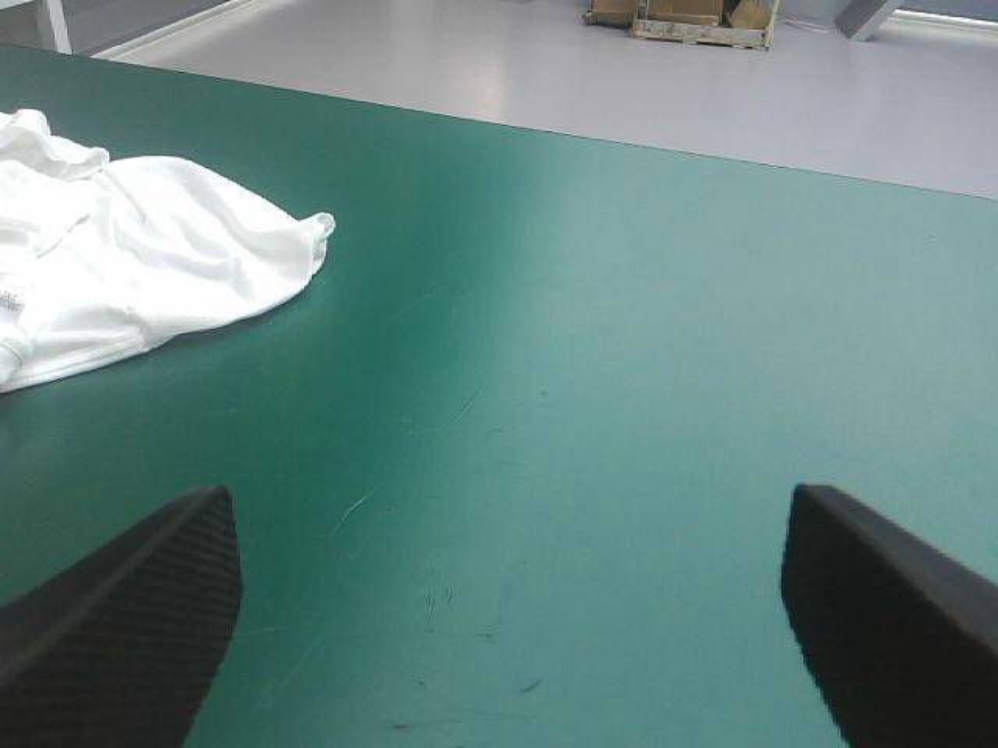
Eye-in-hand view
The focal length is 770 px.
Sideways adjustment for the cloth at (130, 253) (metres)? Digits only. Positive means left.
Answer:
0.217
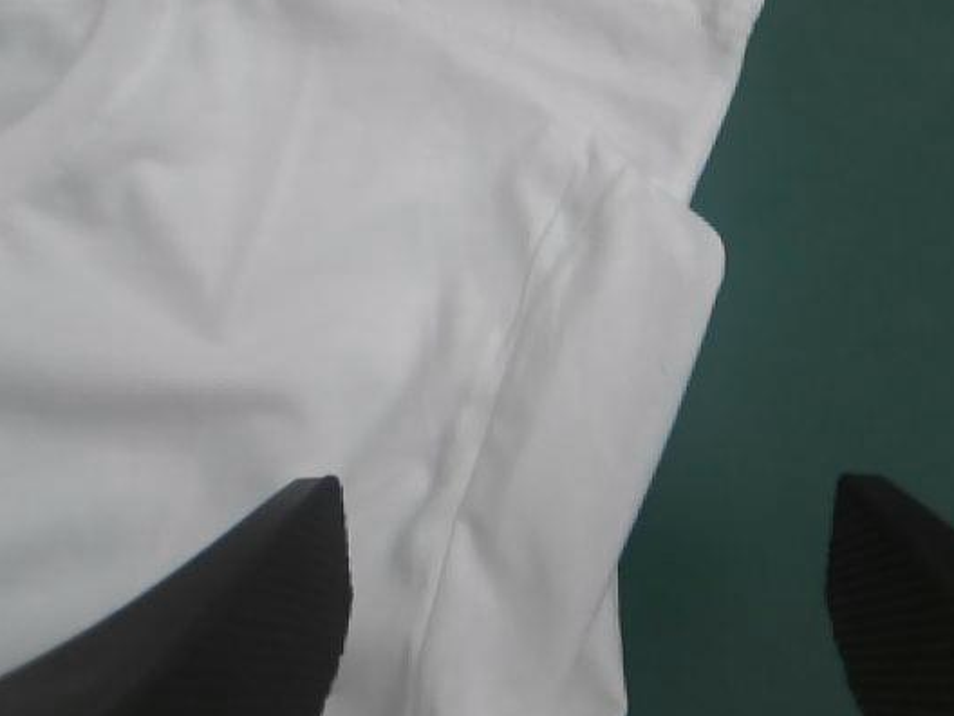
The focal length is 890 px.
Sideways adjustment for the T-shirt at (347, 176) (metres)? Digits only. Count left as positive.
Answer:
0.078
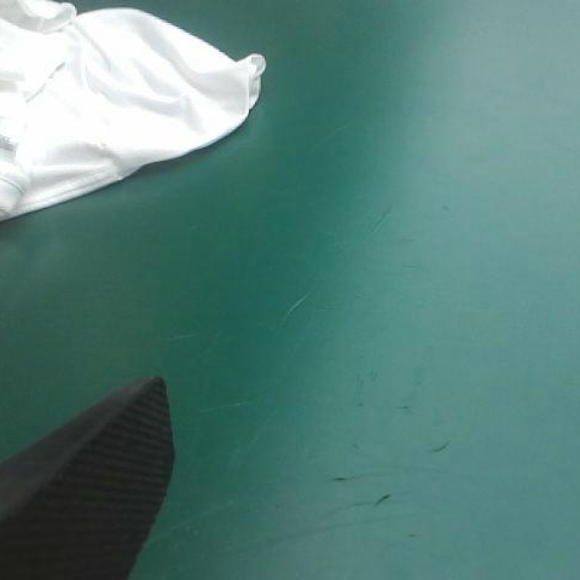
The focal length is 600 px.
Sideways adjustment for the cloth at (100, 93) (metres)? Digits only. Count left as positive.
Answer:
0.194
